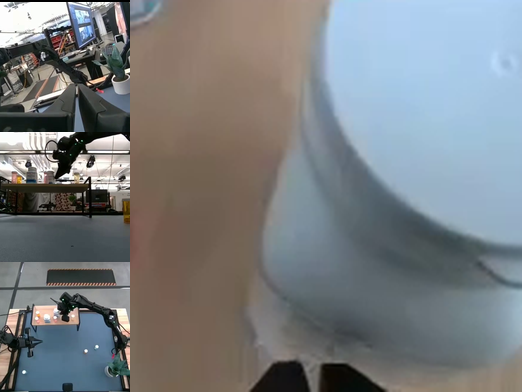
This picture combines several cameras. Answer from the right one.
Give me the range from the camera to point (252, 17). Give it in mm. ~175 mm
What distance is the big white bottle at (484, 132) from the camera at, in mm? ~78 mm
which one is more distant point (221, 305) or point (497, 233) point (221, 305)
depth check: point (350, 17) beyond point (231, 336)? no
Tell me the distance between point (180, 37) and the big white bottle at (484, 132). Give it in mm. ~107 mm
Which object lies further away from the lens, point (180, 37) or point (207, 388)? point (180, 37)
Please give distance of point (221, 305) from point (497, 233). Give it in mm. ~87 mm
